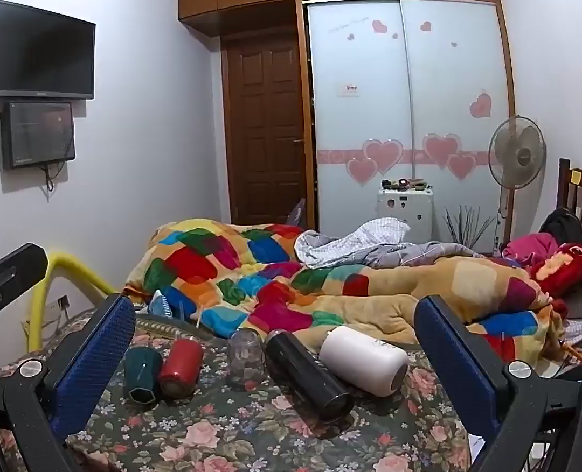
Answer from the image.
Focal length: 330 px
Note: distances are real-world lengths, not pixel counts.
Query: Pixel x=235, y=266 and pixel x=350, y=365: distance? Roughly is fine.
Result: Pixel x=235, y=266 and pixel x=350, y=365 sit about 76 cm from each other.
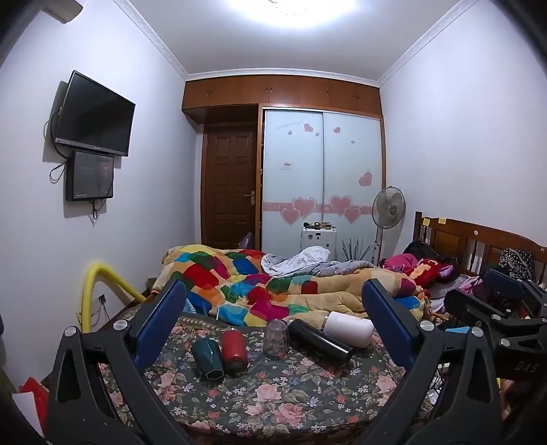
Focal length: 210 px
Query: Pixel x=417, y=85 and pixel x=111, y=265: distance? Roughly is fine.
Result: Pixel x=417, y=85 and pixel x=111, y=265 sit about 309 cm from each other.
